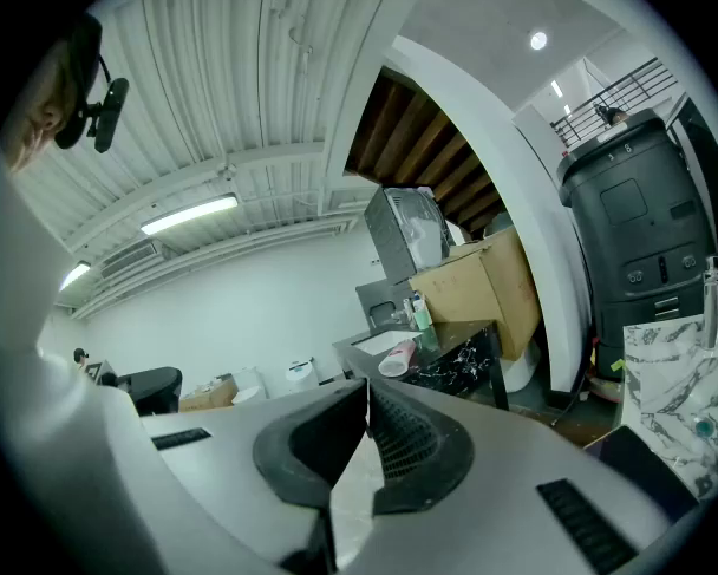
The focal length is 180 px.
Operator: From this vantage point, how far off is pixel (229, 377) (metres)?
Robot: 2.131 m.
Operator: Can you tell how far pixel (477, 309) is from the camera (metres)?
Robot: 0.604 m.
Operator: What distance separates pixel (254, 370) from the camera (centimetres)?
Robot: 225.6 cm.
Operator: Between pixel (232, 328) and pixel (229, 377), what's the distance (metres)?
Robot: 0.738 m.
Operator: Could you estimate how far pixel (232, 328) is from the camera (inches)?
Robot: 96.9 in.
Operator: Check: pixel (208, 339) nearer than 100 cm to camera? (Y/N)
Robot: N.
